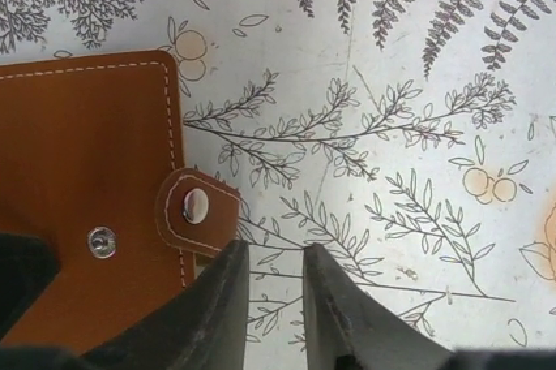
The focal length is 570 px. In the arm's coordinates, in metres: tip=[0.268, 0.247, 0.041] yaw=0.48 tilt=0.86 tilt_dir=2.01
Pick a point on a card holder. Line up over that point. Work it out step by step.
Card holder: at (59, 145)
Where the gripper would land: (270, 240)
Offset right in the picture ≈ -0.059 m
Offset up in the picture ≈ 0.030 m
Picture right, in the arm's axes = (cos(yaw), sin(yaw)) = (cos(0.48), sin(0.48)) = (0.887, 0.462)
Picture up, in the arm's axes = (-sin(yaw), cos(yaw)) = (-0.462, 0.887)
Move = offset right × picture right + offset up × picture up = -0.059 × (0.887, 0.462) + 0.030 × (-0.462, 0.887) = (-0.066, -0.001) m
Goal = tip + move = (0.268, 0.247) + (-0.066, -0.001) = (0.202, 0.246) m
Length of the move = √((-0.066)² + (-0.001)²) = 0.066 m
Lined up already (within 0.02 m)? 0.066 ≥ 0.02, so no
